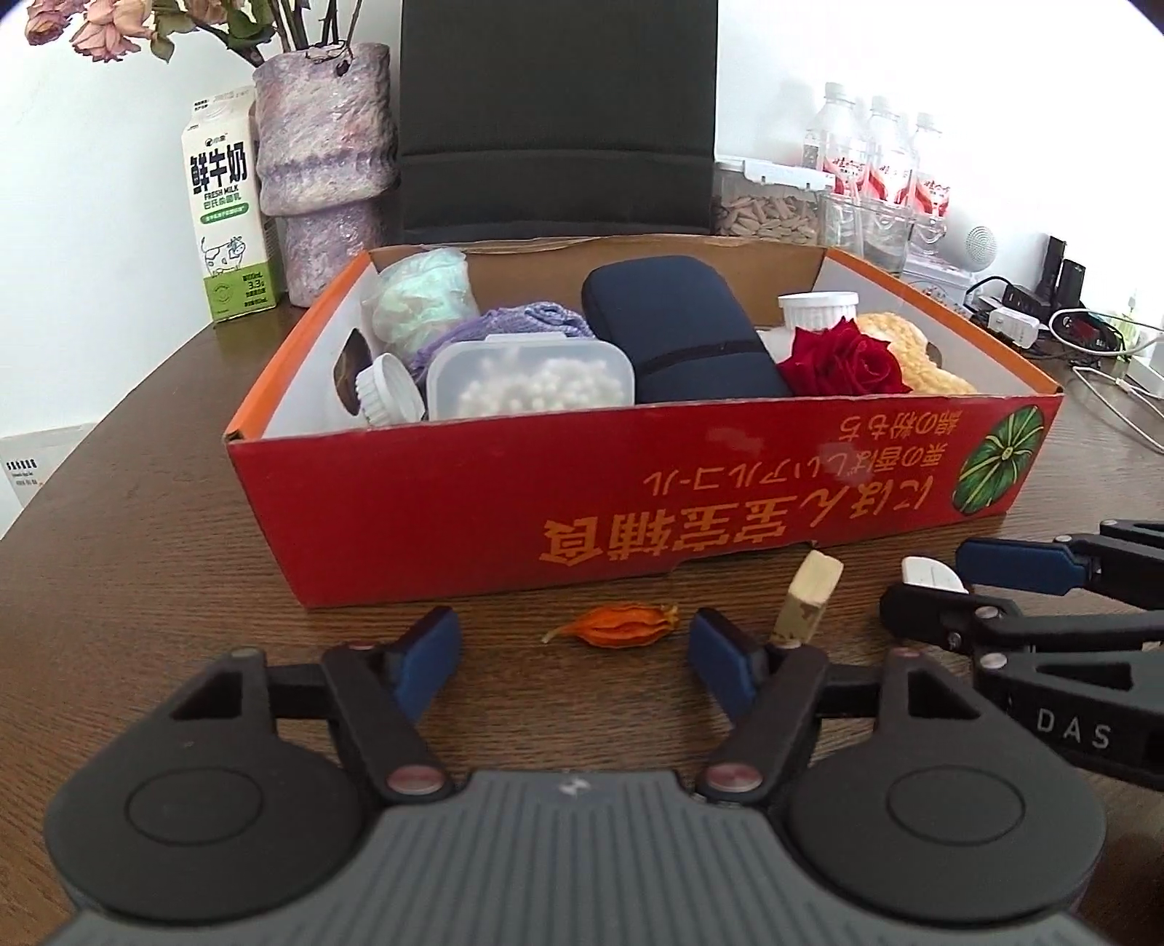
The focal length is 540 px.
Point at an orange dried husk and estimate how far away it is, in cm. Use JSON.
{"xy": [615, 626], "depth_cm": 15.9}
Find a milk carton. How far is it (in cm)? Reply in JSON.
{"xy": [225, 212], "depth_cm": 38.6}
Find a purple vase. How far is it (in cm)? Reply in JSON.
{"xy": [324, 168], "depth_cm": 35.8}
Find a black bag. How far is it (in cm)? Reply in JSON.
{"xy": [556, 117], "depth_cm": 36.0}
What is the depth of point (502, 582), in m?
0.176
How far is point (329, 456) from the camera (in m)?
0.134
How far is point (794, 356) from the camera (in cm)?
21.2
